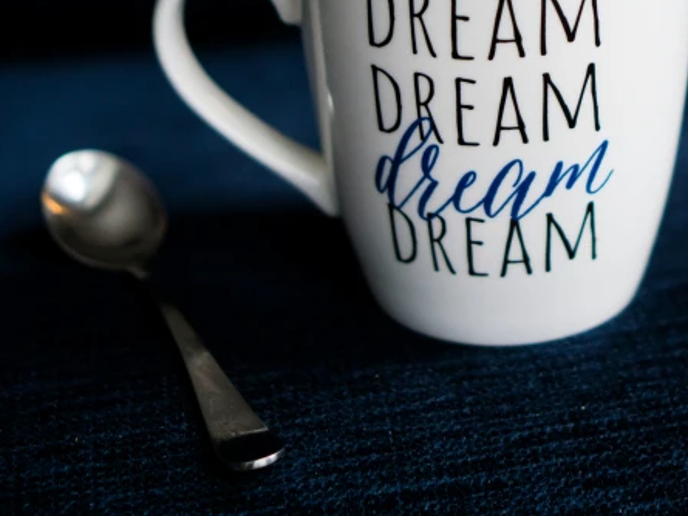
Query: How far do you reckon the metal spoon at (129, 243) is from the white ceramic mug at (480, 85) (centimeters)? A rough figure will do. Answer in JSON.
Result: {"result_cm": 11}
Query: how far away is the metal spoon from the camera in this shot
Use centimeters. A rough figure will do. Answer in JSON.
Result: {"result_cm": 42}
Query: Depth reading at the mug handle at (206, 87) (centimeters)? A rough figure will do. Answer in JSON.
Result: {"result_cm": 40}
